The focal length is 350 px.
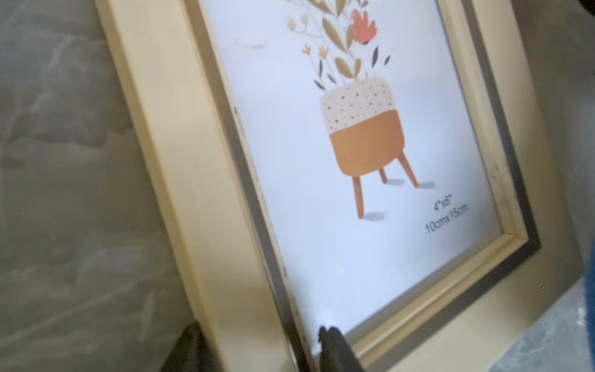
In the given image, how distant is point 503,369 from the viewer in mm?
166

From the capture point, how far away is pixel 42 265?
3.16 inches

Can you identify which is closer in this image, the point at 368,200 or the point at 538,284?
the point at 368,200

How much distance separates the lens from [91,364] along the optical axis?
87 mm

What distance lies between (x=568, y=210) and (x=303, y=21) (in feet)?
0.538

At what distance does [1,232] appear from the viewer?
2.99 inches

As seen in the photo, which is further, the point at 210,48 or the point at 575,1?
the point at 575,1

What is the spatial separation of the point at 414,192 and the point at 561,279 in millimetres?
82

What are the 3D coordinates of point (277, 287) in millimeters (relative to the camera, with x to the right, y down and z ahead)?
(-6, 25, 96)

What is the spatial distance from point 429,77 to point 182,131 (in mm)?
102

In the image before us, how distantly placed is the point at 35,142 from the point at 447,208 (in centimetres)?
13.7

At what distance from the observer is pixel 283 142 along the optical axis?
10.6 cm

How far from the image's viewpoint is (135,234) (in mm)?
89

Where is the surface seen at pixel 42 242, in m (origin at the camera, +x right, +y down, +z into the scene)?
(-0.062, 0.013, 0.080)

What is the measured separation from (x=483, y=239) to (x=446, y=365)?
0.049m

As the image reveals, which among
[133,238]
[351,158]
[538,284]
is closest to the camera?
[133,238]

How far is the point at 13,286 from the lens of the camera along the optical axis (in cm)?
7.8

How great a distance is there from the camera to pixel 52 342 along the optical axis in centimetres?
8.2

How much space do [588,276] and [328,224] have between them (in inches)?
3.48

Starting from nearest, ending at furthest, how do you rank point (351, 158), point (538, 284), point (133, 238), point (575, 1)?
point (133, 238), point (351, 158), point (538, 284), point (575, 1)

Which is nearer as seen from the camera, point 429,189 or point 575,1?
point 429,189

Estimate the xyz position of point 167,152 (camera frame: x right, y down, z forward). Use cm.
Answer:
(-3.1, -0.7, 8.1)

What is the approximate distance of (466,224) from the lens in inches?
5.85
